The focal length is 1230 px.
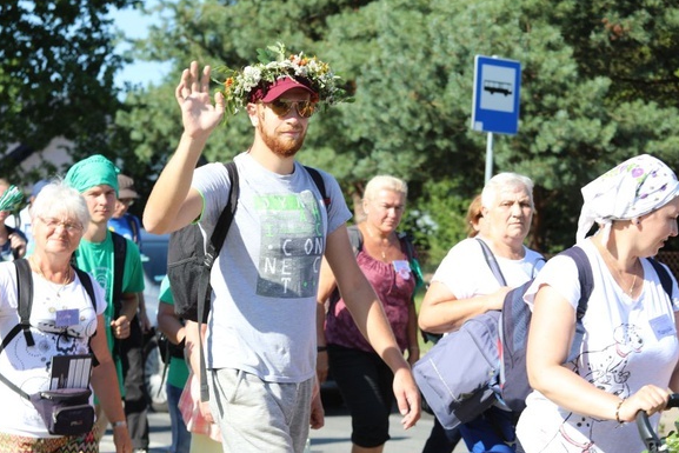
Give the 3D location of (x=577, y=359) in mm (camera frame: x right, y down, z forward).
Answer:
(755, 423, 3907)

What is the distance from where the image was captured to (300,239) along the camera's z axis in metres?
4.37

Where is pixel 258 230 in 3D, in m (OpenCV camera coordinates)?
(-0.28, 0.01, 4.30)

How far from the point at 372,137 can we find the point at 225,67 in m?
17.1

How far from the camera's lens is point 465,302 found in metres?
5.93

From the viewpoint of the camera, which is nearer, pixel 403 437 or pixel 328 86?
pixel 328 86

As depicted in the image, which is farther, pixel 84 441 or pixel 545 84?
pixel 545 84

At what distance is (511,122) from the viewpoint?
35.1 ft

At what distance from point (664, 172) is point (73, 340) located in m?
2.51

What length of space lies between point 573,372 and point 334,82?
1548 millimetres

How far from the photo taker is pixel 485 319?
5.55m

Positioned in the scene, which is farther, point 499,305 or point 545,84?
point 545,84

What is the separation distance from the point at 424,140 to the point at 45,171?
1599 centimetres

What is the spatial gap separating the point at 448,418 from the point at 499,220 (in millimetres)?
1157

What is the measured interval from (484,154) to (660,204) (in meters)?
16.8

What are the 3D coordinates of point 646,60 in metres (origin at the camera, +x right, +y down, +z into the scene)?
(4.81, -2.60, 19.33)

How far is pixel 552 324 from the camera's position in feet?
12.6

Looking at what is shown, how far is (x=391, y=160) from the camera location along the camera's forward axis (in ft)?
70.7

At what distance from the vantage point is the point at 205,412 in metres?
4.77

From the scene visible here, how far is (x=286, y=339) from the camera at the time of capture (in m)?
4.34

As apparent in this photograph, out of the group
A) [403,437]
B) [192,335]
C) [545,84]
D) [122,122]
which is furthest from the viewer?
[122,122]

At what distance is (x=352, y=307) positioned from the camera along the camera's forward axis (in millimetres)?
4816

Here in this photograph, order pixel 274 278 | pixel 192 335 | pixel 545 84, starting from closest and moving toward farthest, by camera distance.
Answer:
pixel 274 278
pixel 192 335
pixel 545 84
